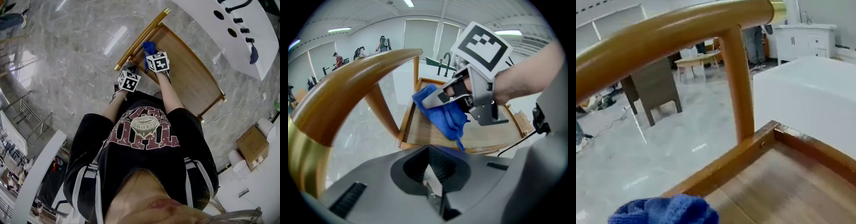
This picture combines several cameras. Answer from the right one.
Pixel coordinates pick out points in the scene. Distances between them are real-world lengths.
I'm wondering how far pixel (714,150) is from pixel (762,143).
Around 1163 mm
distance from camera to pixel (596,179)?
Around 1070 mm
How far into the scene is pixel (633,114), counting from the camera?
Around 2368 mm
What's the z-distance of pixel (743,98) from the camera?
Around 165 mm
